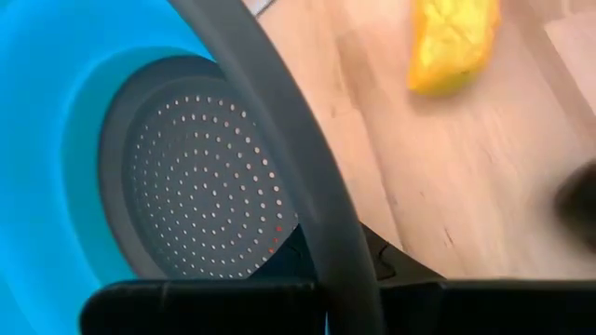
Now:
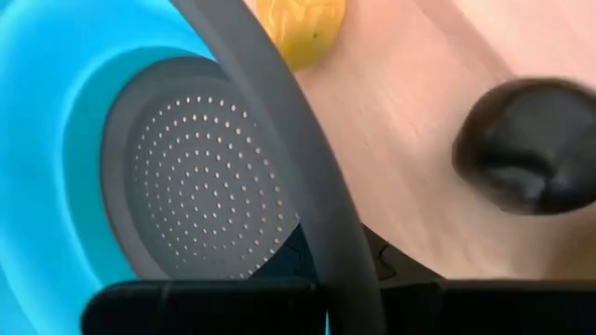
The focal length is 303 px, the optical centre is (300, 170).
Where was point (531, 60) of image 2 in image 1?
out of view
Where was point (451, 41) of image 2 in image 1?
[566, 110]
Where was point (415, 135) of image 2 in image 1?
[516, 175]
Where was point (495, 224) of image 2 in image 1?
[573, 266]
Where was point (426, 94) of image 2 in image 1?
[533, 145]
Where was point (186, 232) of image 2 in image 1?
moved
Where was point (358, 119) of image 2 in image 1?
[468, 149]
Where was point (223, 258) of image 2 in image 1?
moved
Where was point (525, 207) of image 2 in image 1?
out of view
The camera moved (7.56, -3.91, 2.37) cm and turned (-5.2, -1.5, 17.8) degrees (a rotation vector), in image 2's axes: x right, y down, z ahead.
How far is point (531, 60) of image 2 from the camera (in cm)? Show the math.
In image 1: out of view, so can't triangulate
Depth ≈ 14.7 cm
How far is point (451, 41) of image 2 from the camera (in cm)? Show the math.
In image 1: (566, 110)
Lens distortion: small
Corrected for the turn = (566, 110) rotated by (5.2, 1.5, -17.8) degrees = (553, -6)
Disparity in x = 553 − 451 = 102 px
Pixels from centre = 553 − 300 = 253 px
Depth = (focal length × move right − pixels from centre × move ahead) ÷ disparity = (303 × 7.56 − 253 × 2.37) ÷ 102 = (2290.68 − 599.61) ÷ 102 = 1691.07 ÷ 102 = 16.6 cm
